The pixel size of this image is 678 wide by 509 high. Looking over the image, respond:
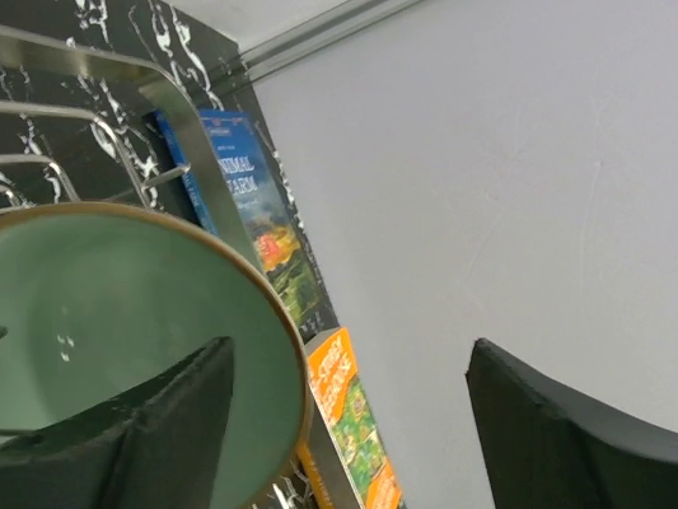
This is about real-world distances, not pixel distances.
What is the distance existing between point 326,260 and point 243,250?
430 mm

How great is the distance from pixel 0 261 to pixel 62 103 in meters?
0.182

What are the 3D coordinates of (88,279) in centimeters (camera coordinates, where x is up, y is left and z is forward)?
(-0.8, 8.1, 16.2)

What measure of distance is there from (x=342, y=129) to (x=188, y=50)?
20.7 centimetres

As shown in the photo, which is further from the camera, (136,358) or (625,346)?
(625,346)

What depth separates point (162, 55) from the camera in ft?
1.373

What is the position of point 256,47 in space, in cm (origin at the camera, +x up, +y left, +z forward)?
(24.4, 9.8, 60.5)

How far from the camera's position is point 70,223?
15.2 centimetres

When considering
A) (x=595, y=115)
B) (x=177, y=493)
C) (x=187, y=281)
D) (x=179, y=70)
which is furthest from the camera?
(x=595, y=115)

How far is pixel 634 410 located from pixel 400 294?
31.1 centimetres

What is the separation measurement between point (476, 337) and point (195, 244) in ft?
1.670

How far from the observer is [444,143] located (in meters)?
0.585

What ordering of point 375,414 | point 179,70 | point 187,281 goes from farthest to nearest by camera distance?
1. point 375,414
2. point 179,70
3. point 187,281

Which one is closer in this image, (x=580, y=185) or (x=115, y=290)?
(x=115, y=290)

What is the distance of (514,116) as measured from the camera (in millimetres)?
561

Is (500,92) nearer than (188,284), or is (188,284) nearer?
(188,284)

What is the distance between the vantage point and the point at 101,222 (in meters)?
0.153

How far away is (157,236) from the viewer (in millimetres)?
157

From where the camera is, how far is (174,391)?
0.098m

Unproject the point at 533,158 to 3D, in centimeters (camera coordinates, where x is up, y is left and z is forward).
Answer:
(10.9, -22.1, 56.2)

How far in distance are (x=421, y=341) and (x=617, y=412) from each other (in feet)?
1.799

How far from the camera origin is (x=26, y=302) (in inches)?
6.26

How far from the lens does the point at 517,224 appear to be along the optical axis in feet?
1.892
